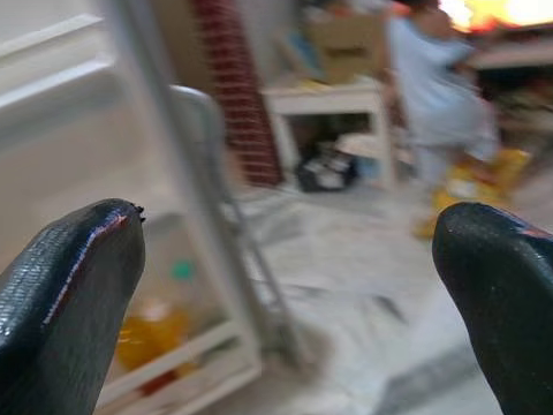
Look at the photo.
What's the camera depth reading for pixel 46,315?
[a] 106 mm
[b] 316 mm
[c] 183 mm
[d] 62 mm
Answer:
[d] 62 mm
What's the camera depth reading for pixel 493,341?
[a] 139 mm
[b] 83 mm
Answer:
[b] 83 mm
What's the camera depth reading for pixel 97,217?
[a] 81 mm
[b] 247 mm
[c] 142 mm
[d] 47 mm
Answer:
[a] 81 mm
What's the camera depth reading for pixel 83,29?
[a] 949 mm
[b] 522 mm
Answer:
[b] 522 mm
